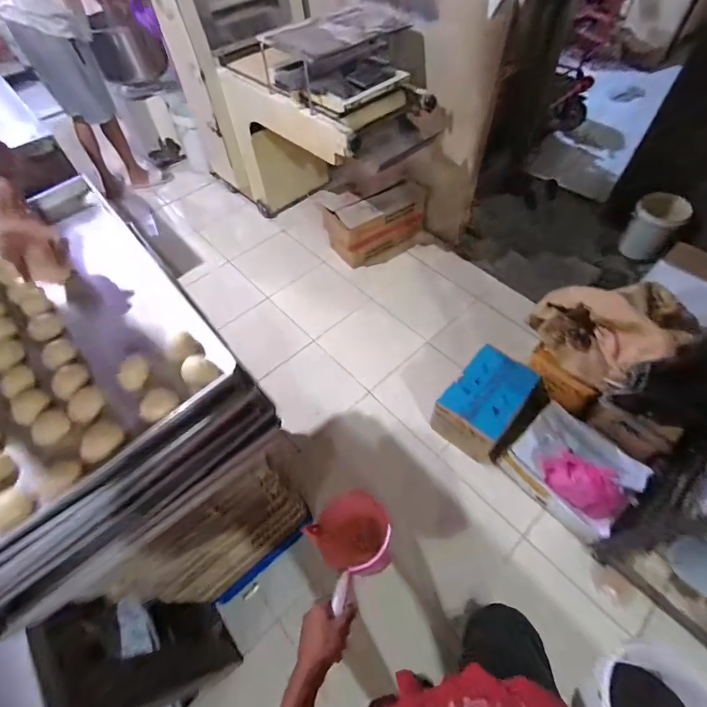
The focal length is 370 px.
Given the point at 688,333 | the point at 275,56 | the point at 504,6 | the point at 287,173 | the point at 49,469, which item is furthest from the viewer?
the point at 287,173

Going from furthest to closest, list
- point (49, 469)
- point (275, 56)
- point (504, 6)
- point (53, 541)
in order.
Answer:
point (275, 56) → point (504, 6) → point (49, 469) → point (53, 541)

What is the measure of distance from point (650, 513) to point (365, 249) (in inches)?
62.02

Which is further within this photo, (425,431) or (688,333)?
(425,431)

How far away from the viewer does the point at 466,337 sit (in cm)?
208.0

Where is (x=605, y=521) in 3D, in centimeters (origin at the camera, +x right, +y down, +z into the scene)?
(82.4, 55.2, 121.7)

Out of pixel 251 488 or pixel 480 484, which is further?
pixel 480 484

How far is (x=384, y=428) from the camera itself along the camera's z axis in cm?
154.9

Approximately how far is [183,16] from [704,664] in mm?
3123

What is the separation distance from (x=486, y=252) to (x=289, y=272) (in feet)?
3.71

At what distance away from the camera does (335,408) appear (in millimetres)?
1709

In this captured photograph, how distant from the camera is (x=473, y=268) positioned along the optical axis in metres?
1.94

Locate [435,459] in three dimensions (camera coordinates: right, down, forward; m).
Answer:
(0.325, 0.422, 1.482)

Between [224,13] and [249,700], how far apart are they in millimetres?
3048

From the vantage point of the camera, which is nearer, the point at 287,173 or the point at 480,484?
the point at 480,484

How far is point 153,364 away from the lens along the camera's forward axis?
22.68 inches

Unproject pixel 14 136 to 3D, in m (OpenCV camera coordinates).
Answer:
(-1.827, -1.170, 2.005)

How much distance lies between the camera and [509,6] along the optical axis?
4.226 ft

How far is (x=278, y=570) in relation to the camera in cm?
132.4

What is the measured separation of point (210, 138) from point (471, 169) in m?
1.52

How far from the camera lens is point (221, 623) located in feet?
3.96

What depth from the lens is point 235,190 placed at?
2.41m

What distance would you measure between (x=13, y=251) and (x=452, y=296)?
1.82m
